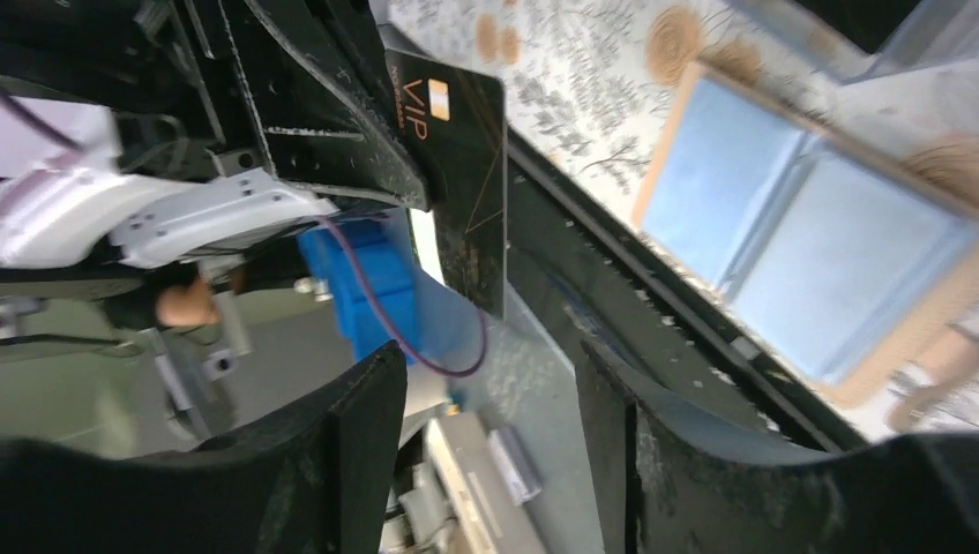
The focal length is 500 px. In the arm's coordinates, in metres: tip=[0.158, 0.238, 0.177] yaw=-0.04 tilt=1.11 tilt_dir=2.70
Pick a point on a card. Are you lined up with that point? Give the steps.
Card: at (450, 118)
Going straight down, the gripper lands at: (831, 231)
Offset right in the image ≈ -0.033 m
Offset up in the image ≈ 0.059 m
Image right, in the arm's axes = (cos(yaw), sin(yaw)) = (cos(-0.04), sin(-0.04)) = (0.999, -0.040)
Image up, in the arm's axes = (-sin(yaw), cos(yaw)) = (0.040, 0.999)
Move = offset right · image right + offset up · image up = -0.033 · (0.999, -0.040) + 0.059 · (0.040, 0.999) = (-0.031, 0.060) m
Goal = tip + move = (0.158, 0.238) + (-0.031, 0.060) = (0.127, 0.298) m
Length of the move = √((-0.031)² + 0.060²) = 0.068 m
Lined up (within 0.02 m)? 0.068 ≥ 0.02, so no
